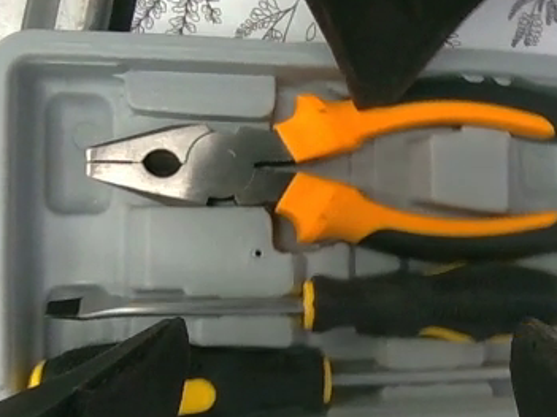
To touch the pliers near (183, 162) and then the screwdriver near (459, 303), should the gripper travel to the left or right?
Right.
If this shot were printed on clear film and looked at from the front, would the screwdriver near (459, 303) appear on the left or right of the pliers near (183, 162)?
Right.
